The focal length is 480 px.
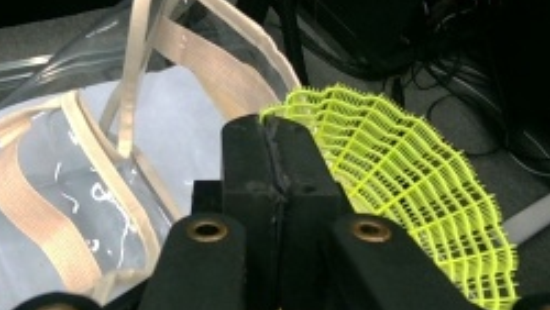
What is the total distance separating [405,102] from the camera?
1664 millimetres

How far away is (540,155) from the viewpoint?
1668 millimetres

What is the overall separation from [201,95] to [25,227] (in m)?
0.271

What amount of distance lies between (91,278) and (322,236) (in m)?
0.221

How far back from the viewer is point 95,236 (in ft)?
0.928

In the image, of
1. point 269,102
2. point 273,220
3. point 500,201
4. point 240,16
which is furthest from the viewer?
point 500,201

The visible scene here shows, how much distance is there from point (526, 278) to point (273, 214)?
1.469 meters

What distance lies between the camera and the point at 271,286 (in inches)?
3.43

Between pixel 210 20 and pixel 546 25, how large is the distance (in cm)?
151.8

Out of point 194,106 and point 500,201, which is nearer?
point 194,106

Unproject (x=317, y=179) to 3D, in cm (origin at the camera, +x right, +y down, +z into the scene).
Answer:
(0.7, 0.4, 8.8)

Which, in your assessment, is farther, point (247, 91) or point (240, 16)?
point (247, 91)

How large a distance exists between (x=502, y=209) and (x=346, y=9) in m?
0.793

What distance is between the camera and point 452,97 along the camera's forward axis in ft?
5.782

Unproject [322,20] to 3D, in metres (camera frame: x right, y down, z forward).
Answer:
(0.166, -0.481, 1.715)

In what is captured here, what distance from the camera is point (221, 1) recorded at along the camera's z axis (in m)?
0.292

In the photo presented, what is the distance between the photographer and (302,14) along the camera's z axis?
1.731 metres

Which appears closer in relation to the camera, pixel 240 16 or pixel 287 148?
pixel 287 148

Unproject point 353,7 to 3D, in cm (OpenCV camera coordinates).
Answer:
(25.9, -49.7, 161.9)

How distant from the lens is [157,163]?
1.427 feet

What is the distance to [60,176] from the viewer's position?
0.937ft

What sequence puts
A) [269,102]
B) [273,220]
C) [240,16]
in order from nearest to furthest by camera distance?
1. [273,220]
2. [240,16]
3. [269,102]

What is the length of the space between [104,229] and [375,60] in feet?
4.919
